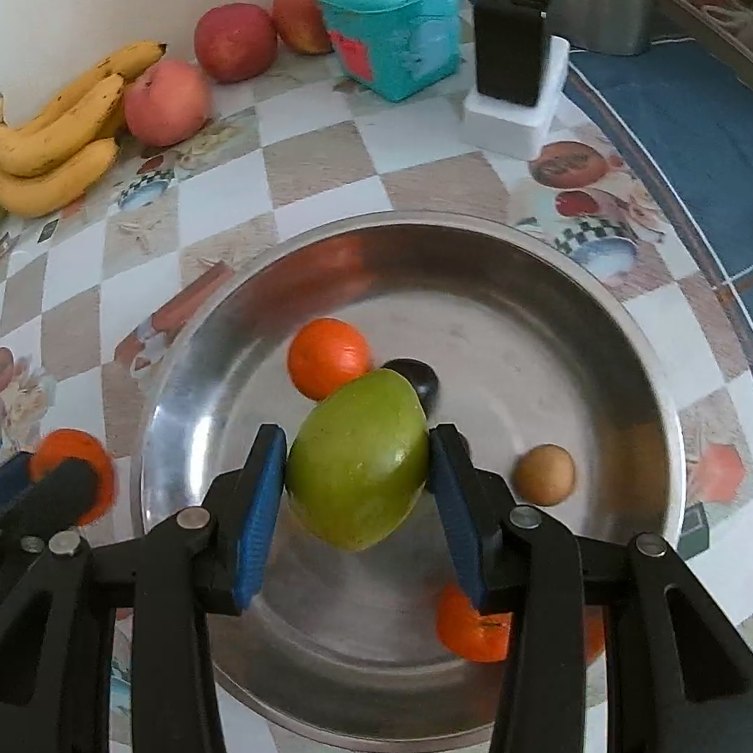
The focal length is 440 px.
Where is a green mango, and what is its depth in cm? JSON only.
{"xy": [359, 459], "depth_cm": 10.6}
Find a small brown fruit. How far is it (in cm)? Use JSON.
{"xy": [545, 473], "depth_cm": 15.0}
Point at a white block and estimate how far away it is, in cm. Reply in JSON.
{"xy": [504, 124], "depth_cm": 22.0}
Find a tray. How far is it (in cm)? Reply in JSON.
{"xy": [603, 299], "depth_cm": 15.9}
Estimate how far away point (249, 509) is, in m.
0.082
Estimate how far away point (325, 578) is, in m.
0.170
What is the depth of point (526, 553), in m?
0.068
